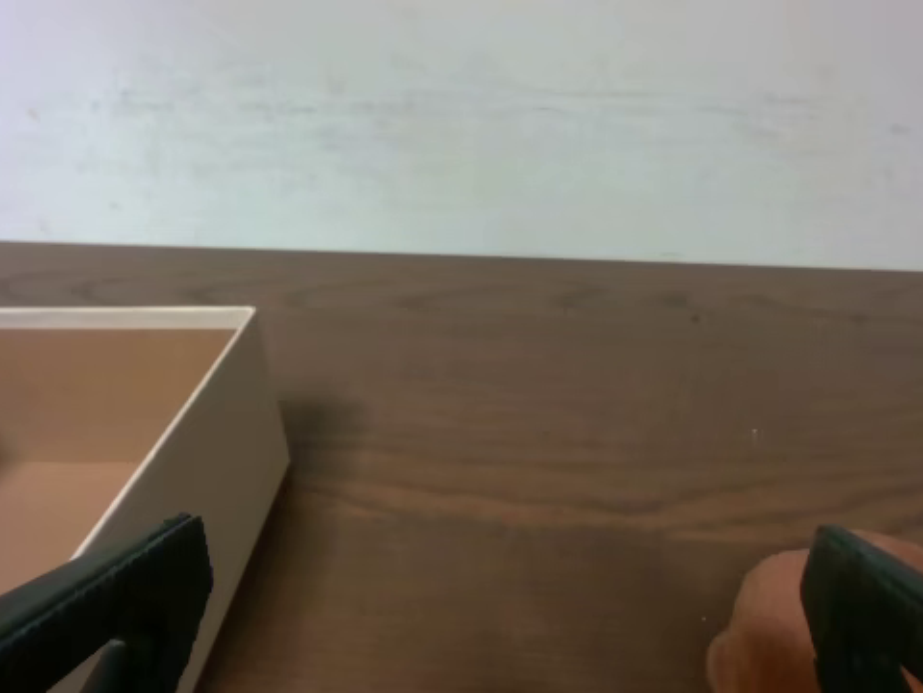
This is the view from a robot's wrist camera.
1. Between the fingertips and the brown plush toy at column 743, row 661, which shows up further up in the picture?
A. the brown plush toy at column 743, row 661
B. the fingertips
B
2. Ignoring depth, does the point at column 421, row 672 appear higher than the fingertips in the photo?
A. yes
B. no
B
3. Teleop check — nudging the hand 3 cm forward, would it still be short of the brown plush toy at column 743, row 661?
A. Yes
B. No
A
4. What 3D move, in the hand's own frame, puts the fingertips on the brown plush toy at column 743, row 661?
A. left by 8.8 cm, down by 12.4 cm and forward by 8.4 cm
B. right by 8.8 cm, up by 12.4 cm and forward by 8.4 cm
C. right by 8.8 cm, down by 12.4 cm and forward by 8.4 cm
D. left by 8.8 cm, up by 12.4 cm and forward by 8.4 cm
C
